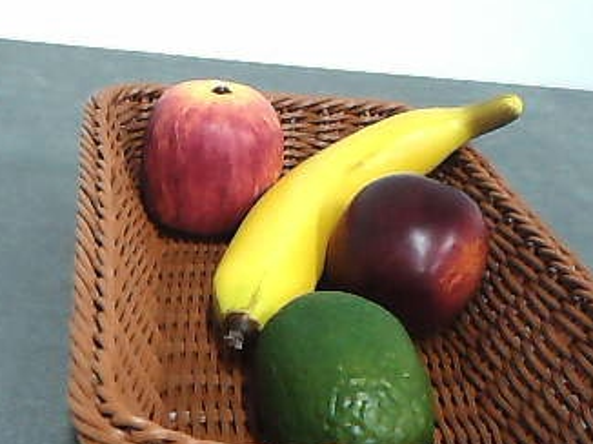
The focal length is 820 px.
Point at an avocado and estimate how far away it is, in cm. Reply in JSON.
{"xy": [344, 373], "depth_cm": 25.1}
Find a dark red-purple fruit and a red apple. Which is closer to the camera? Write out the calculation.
Dark red-purple fruit: at (412, 246), depth ≈ 32.7 cm
Red apple: at (211, 153), depth ≈ 37.9 cm
Compare the depths: 32.7 < 37.9
Closer to the camera: dark red-purple fruit
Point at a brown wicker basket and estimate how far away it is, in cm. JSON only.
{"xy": [128, 421], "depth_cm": 21.6}
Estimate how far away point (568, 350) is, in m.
0.301
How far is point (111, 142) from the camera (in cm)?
38.8
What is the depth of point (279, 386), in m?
0.268
